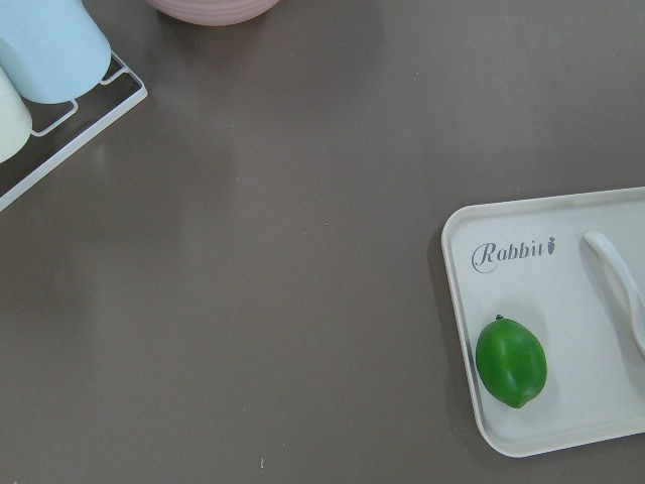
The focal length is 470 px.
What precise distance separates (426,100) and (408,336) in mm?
233

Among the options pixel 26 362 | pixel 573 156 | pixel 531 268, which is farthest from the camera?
pixel 573 156

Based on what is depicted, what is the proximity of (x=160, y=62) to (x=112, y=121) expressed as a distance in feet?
0.243

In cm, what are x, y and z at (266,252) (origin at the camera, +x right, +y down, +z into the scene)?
(-5.0, 0.7, 41.8)

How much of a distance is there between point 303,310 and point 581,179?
0.307m

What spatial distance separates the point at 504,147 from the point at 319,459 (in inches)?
13.35

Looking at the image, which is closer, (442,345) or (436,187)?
(442,345)

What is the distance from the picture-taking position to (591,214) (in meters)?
0.460

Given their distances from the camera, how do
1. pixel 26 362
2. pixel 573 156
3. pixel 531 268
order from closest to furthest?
pixel 26 362 → pixel 531 268 → pixel 573 156

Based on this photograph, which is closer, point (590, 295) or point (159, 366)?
point (159, 366)

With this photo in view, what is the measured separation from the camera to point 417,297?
42.5cm

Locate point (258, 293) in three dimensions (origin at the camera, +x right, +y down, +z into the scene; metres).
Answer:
(-0.056, 0.043, 0.409)

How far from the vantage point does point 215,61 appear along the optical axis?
1.478 feet

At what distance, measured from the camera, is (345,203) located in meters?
0.436

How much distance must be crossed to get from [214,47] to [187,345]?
0.923ft

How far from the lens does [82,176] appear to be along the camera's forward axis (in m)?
0.414

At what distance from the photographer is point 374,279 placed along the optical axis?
16.68 inches

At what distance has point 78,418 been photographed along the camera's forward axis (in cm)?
37.2

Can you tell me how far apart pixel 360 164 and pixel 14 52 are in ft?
0.918

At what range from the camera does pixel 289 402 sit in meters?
0.393

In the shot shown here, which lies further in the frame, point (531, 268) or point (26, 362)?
point (531, 268)

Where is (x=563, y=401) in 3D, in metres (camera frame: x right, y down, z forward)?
(0.215, 0.140, 0.418)

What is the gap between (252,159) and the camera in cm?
43.4
